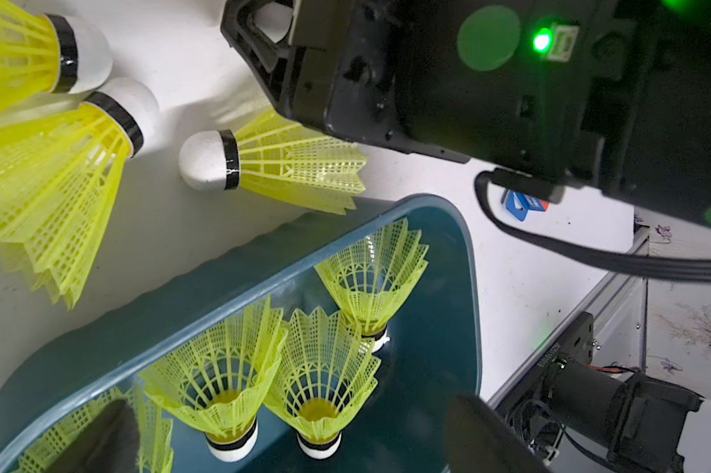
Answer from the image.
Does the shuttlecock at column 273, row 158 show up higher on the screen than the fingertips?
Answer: Yes.
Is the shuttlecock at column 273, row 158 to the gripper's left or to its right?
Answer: Confirmed: left.
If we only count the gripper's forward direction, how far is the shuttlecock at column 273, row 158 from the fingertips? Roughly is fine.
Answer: Roughly 11 centimetres ahead of the tips.
